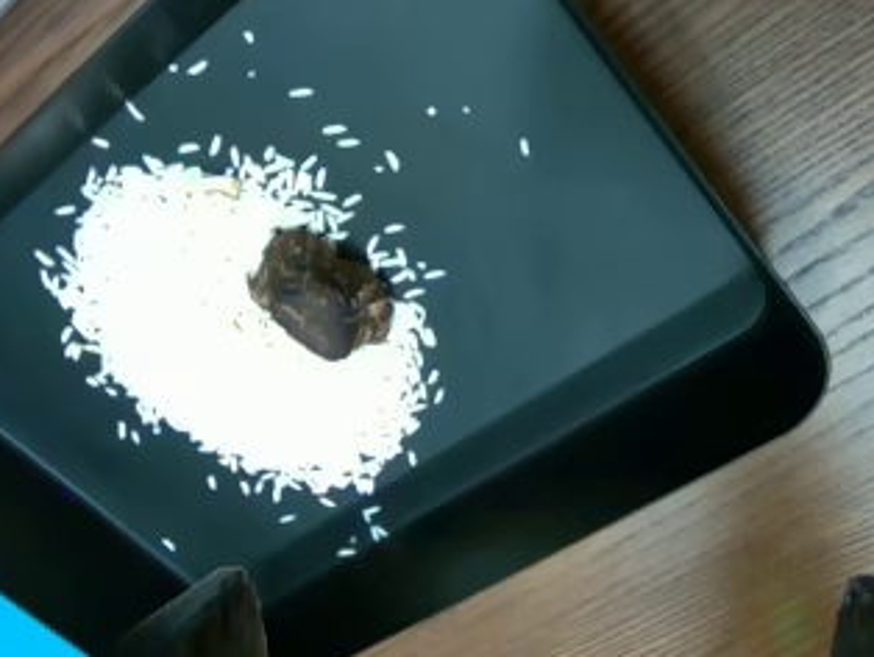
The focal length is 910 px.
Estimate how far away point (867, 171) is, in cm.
25.5
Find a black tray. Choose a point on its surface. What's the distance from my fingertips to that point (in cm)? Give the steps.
Where the fingertips would meet: at (541, 623), depth ~ 9.5 cm
Black tray: at (610, 402), depth ~ 29.8 cm
Ahead = object depth - fingertip depth = 29.8 - 9.5 = 20.3 cm
Right of the fingertips ~ 2.3 cm
Down from the fingertips ~ 0.2 cm
Total distance = sqrt(ahead**2 + right**2 + down**2) = sqrt(20.3**2 + 2.3**2 + 0.2**2) = 20.4 cm
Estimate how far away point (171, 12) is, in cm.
23.6
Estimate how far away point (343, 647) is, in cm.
32.0
